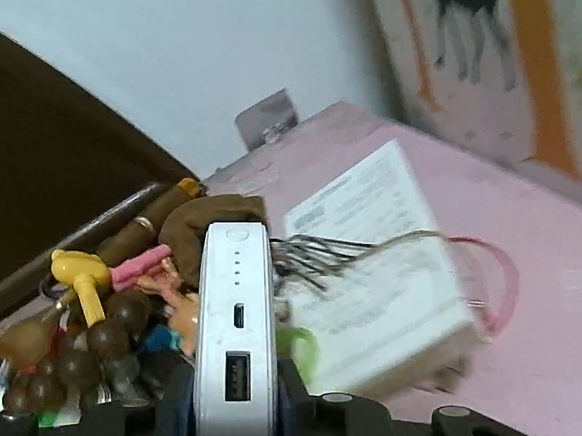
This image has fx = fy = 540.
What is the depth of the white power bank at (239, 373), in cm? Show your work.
Actual span ~ 1.7 cm
Opposite edges: (195, 373), (276, 373)
Apparent span = 276 - 195 = 81 px
Distance = focal length * actual span / apparent span = 540 * 1.7 / 81 = 11.3 cm
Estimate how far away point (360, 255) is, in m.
0.249
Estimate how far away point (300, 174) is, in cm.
40.2
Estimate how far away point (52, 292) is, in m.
0.338
